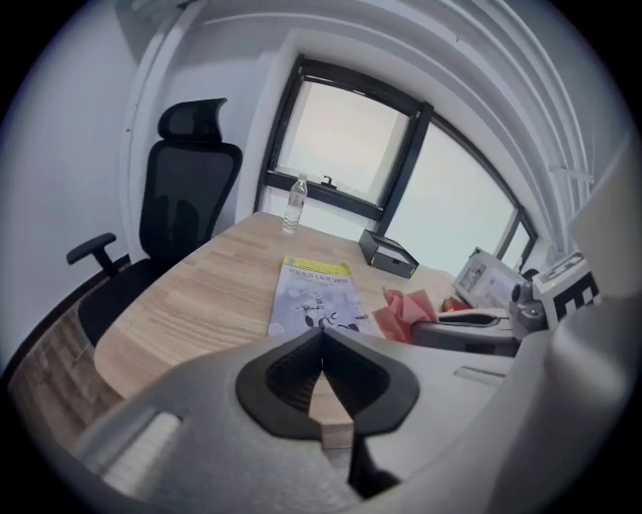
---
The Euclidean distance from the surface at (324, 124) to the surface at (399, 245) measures 36.5 inches.
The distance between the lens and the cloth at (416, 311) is 5.7 inches.
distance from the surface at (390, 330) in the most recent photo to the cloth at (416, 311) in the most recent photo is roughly 1.6 inches
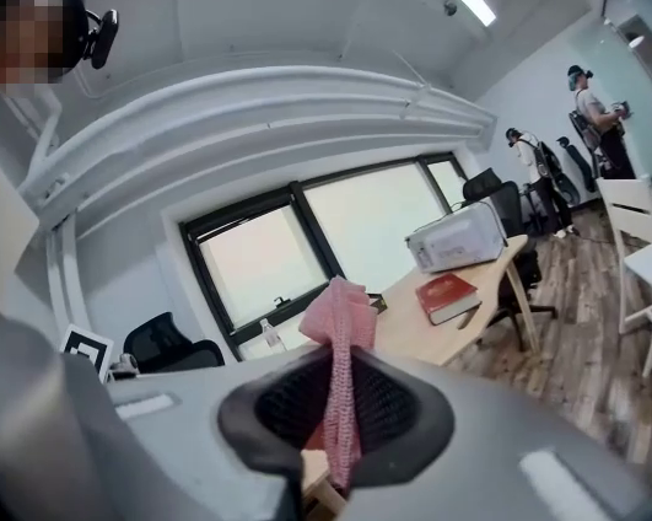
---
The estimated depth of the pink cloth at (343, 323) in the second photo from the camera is 4.1 inches.
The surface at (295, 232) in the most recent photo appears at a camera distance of 58.7 inches.
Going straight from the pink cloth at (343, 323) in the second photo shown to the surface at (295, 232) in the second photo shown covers 56.5 inches.
